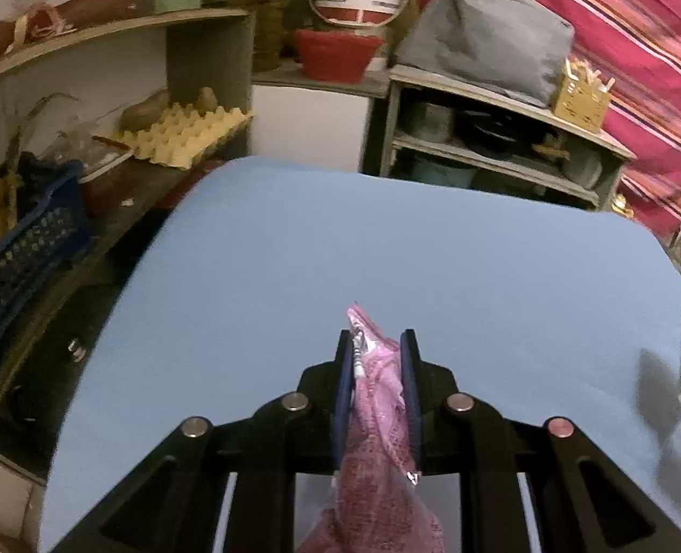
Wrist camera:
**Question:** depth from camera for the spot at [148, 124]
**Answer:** 60.8cm

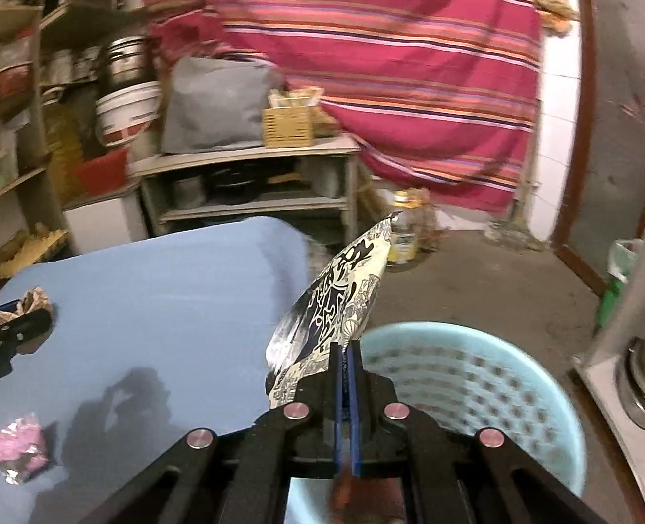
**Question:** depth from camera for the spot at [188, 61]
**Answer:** 87.0cm

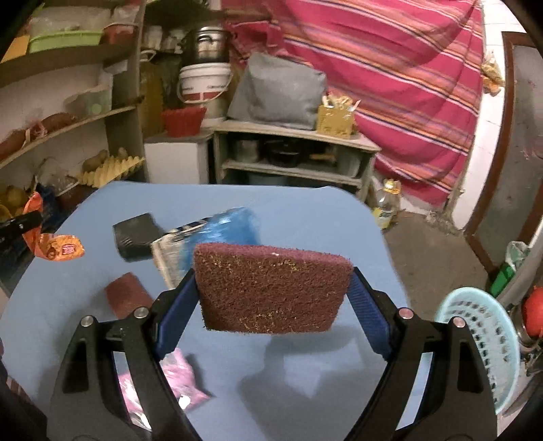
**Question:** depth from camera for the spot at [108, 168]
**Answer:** 73.1cm

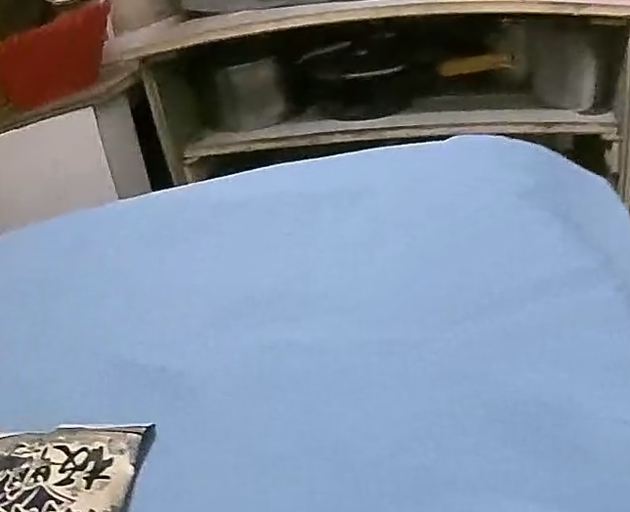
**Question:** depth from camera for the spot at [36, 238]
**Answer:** 44.3cm

